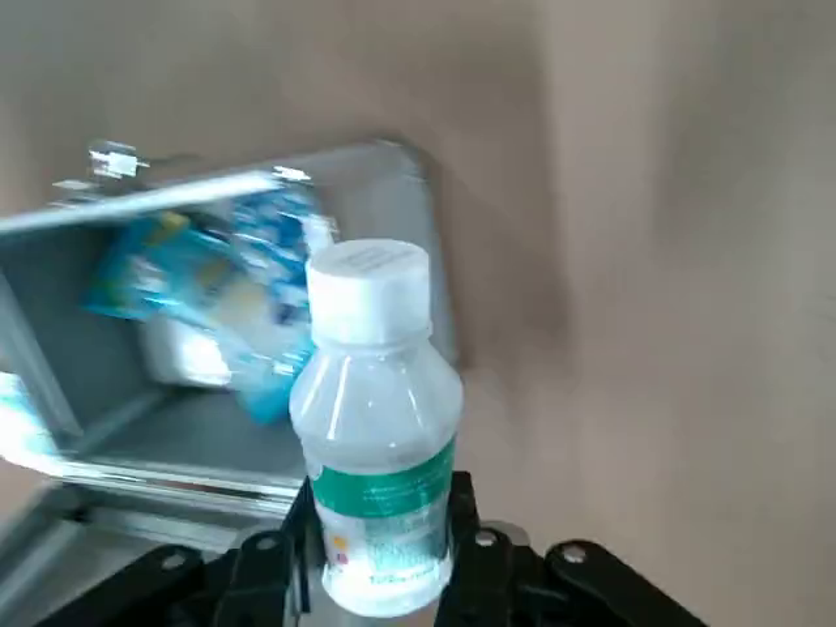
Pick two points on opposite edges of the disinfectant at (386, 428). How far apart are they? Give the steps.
Actual size ≈ 4.0 cm
Edge pixels: (292, 422), (456, 433)
Size in pixels = √((456 - 292)² + (433 - 422)²) = 164 px
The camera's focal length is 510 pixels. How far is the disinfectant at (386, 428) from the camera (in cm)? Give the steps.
Distance from the camera = focal length × actual size / size in pixels = 510 × 4.0 / 164 = 12.4 cm
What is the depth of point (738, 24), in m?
0.217
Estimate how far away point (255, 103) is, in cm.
31.3
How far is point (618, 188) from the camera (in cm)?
26.0
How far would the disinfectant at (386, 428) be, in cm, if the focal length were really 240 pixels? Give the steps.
Distance from the camera = focal length × actual size / size in pixels = 240 × 4.0 / 164 = 5.9 cm
